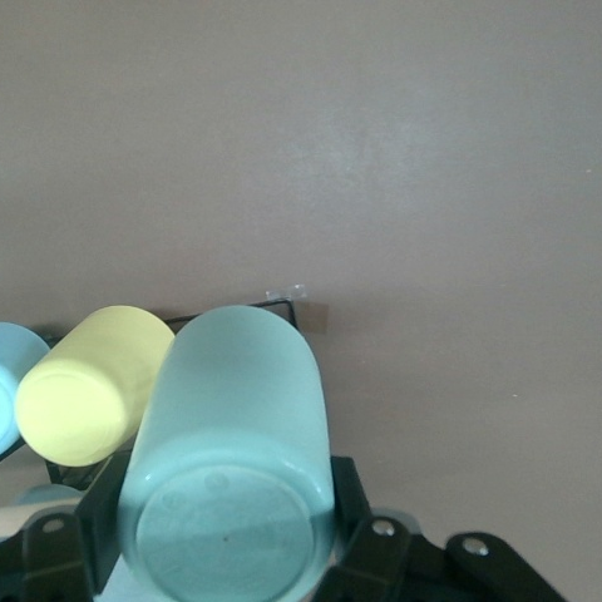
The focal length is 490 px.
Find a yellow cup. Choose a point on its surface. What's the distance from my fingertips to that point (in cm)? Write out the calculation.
Where the fingertips would meet: at (235, 479), depth ≈ 16.4 cm
Yellow cup: at (90, 383), depth ≈ 22.6 cm
Ahead = object depth - fingertip depth = 22.6 - 16.4 = 6.2 cm
Right of the fingertips ≈ -7.2 cm
Down from the fingertips ≈ -2.2 cm
Distance = sqrt(ahead^2 + right^2 + down^2) = sqrt(6.2^2 + (-7.2)^2 + (-2.2)^2) = 9.8 cm
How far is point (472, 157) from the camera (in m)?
0.356
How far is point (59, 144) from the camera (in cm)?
37.8
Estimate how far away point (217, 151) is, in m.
0.370
